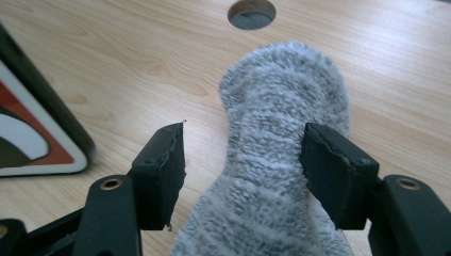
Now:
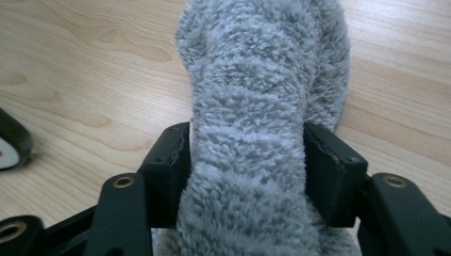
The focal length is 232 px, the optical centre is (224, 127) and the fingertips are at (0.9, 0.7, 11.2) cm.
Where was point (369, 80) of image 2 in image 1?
[367, 126]
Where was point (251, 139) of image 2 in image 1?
[275, 166]
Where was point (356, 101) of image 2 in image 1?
[357, 142]
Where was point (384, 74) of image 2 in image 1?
[379, 121]
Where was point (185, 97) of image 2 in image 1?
[219, 127]
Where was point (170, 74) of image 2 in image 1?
[207, 107]
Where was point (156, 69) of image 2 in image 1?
[195, 102]
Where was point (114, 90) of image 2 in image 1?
[159, 115]
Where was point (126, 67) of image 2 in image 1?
[169, 98]
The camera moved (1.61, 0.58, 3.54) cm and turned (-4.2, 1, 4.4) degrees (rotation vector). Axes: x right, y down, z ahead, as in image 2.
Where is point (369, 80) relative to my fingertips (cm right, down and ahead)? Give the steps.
In image 1: (367, 126)
Lens distortion: small
Without the rotation = (367, 126) rotated by (4.2, -1, -4.4) degrees = (361, 98)
Disparity in y = 98 - 80 = 18 px
Pixels from centre = 98 - 127 = -29 px
Depth = (focal length * move down - pixels from centre * move ahead) / disparity = (232 * 0.58 - (-29) * 3.54) / 18 = (134.56 - (-102.66)) / 18 = 237.22 / 18 = 13.2 cm
Right of the camera = (x - centre x) * depth / focal length = (369 - 224) * 13.2 / 232 = 8.2 cm
Down from the camera = (y - centre y) * depth / focal length = (80 - 127) * 13.2 / 232 = -2.7 cm
From the fingertips = (right, down, depth) - fingertips = (8.2, -2.7, 13.2) - (0.9, 0.7, 11.2) = (7.3, -3.4, 2.0) cm
Between the fingers? no
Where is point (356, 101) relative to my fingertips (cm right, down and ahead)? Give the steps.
In image 1: (357, 142)
Lens distortion: small
Without the rotation = (357, 142) rotated by (4.2, -1, -4.4) degrees = (352, 115)
Disparity in y = 115 - 101 = 14 px
Pixels from centre = 115 - 127 = -12 px
Depth = (focal length * move down - pixels from centre * move ahead) / disparity = (232 * 0.58 - (-12) * 3.54) / 14 = (134.56 - (-42.48)) / 14 = 177.04 / 14 = 12.6 cm
Right of the camera = (x - centre x) * depth / focal length = (356 - 224) * 12.6 / 232 = 7.2 cm
Down from the camera = (y - centre y) * depth / focal length = (101 - 127) * 12.6 / 232 = -1.4 cm
From the fingertips = (right, down, depth) - fingertips = (7.2, -1.4, 12.6) - (0.9, 0.7, 11.2) = (6.3, -2.1, 1.4) cm
Between the fingers? no
